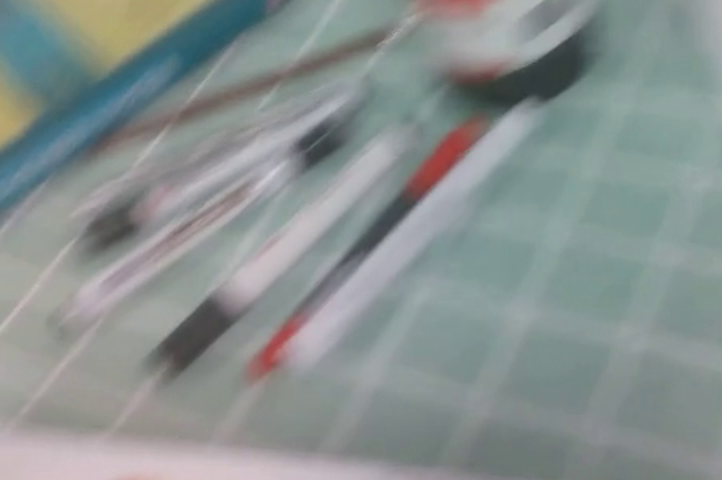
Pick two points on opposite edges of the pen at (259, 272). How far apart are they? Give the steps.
True size ≈ 16.3 cm
Endpoints: (161, 367), (410, 128)
Size in pixels = sqrt((410 - 161)^2 + (367 - 128)^2) = 345 px
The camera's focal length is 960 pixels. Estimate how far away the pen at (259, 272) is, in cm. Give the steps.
Depth = focal length * true size / size in pixels = 960 * 16.3 / 345 = 45.4 cm
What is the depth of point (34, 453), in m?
0.355
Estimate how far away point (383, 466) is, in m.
0.365
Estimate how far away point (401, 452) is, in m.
0.368
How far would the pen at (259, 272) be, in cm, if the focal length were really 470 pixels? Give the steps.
Depth = focal length * true size / size in pixels = 470 * 16.3 / 345 = 22.2 cm
